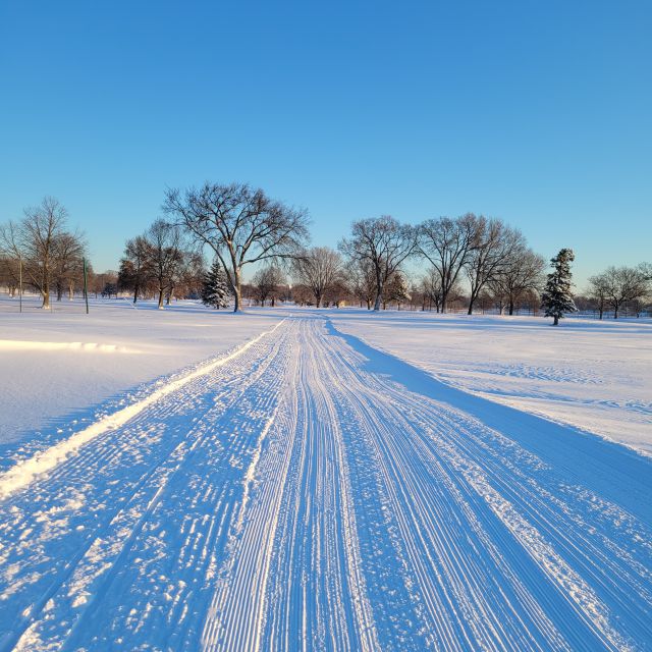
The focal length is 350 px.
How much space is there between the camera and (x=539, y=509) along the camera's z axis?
9.65ft

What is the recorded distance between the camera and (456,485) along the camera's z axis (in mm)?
3334

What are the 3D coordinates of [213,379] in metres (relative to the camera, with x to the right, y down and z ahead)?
(-2.36, 1.12, 7.31)

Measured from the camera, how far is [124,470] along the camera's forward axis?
341 cm

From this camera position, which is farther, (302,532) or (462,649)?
(302,532)

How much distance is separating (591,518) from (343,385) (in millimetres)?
4748

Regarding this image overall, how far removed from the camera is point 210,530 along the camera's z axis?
8.43 feet

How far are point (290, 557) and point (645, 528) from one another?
277 centimetres

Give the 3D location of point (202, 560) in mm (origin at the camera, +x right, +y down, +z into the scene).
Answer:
(-811, 1539, 2281)

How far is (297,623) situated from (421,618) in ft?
2.20

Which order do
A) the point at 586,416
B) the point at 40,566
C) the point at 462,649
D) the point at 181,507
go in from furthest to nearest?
the point at 586,416 > the point at 181,507 > the point at 40,566 > the point at 462,649

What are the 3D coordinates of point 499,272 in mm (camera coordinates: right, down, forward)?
(22030, -6783, 44156)

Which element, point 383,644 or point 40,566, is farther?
point 40,566

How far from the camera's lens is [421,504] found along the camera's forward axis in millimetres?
2994

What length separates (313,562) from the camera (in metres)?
2.28

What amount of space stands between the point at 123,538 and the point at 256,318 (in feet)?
95.6

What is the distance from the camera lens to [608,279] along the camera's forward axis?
225ft

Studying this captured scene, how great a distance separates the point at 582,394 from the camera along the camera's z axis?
686 cm

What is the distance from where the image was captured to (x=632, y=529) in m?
2.71

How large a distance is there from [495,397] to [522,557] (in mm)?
4302

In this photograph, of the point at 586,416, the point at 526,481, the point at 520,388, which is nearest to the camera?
the point at 526,481

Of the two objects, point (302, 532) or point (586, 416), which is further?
point (586, 416)

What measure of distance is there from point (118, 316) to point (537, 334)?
31314 mm
